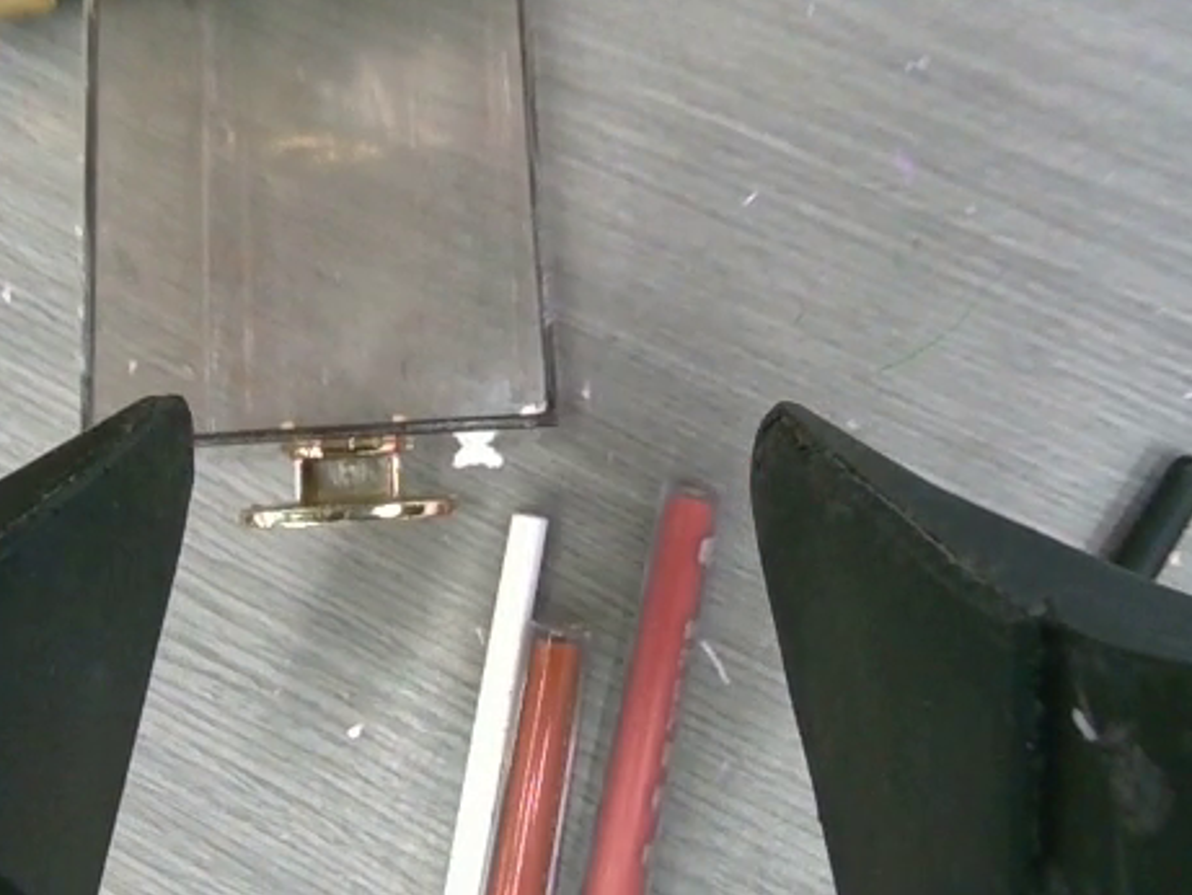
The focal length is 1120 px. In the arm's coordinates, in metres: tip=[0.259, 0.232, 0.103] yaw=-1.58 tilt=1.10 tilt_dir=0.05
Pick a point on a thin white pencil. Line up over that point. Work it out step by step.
Thin white pencil: pixel (526, 534)
Going straight down, the gripper lands at: (518, 470)
Offset right in the image ~ 0.002 m
Offset up in the image ~ -0.014 m
Image right, in the arm's axes = (cos(yaw), sin(yaw)) = (cos(-1.58), sin(-1.58)) = (-0.009, -1.000)
Image up, in the arm's axes = (-sin(yaw), cos(yaw)) = (1.000, -0.009)
Move = offset right * image right + offset up * image up = 0.002 * (-0.009, -1.000) + (-0.014) * (1.000, -0.009) = (-0.014, -0.002) m
New position = tip + move = (0.259, 0.232) + (-0.014, -0.002) = (0.245, 0.230) m
Length of the move = sqrt((-0.014)**2 + (-0.002)**2) = 0.014 m
Lined up before moving (within 0.02 m)? 0.014 < 0.02, so yes
